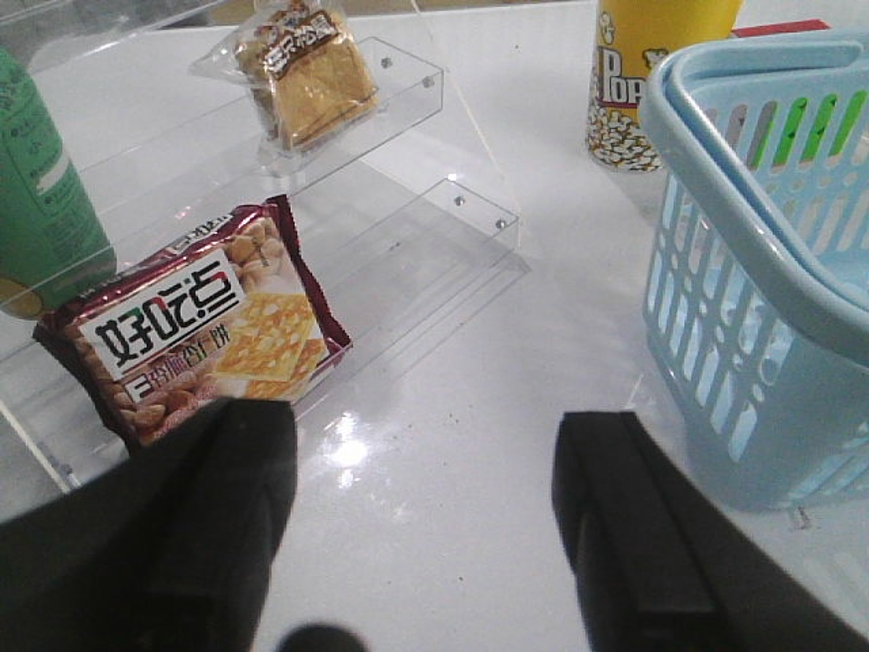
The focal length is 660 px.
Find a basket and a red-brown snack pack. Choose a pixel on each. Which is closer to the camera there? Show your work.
Basket: pixel (752, 363), depth ≈ 32.5 cm
Red-brown snack pack: pixel (222, 315), depth ≈ 36.9 cm
Compare the depths: 32.5 < 36.9
Closer to the camera: basket
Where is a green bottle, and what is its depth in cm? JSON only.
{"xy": [56, 251], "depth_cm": 33.4}
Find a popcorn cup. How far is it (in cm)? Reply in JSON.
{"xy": [638, 33], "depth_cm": 51.2}
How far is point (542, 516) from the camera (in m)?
0.383
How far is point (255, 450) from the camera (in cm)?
9.9
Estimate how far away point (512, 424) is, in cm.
42.6
